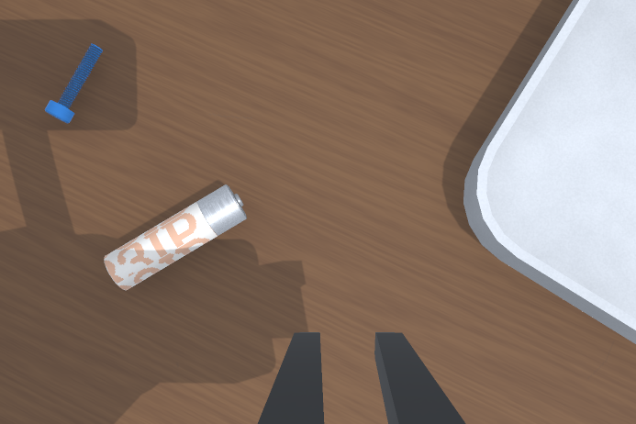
Query: Where's the bolt relative to the claw, left or right? Tell me briefly.
Result: Left, no doubt.
Query: Is 130 mm more than the distance from the fingertips to the battery?
Result: Yep.
Query: From the tips of the fingers, how far is it to the surface at (x=616, y=75)? Tell me briefly.
Result: The gap is 146 mm.
Query: How far ahead of your fingertips is the bolt, counting only the way the gripper faces? Tell me briefly.
Result: About 84 mm.
Query: Measure the sideways offset of the surface at (x=552, y=253) from the jaws. Tell me briefly.
Result: 76 mm to the right, approximately.
Query: Estimate the left/right move needed to align the gripper with the surface at (x=318, y=165). Tell me briefly.
Result: Should be 6 mm to the left.
Query: How big a vertical shift, in the gripper's frame, aims the gripper at the bolt? Tell me briefly.
Result: I'd say 57 mm up.
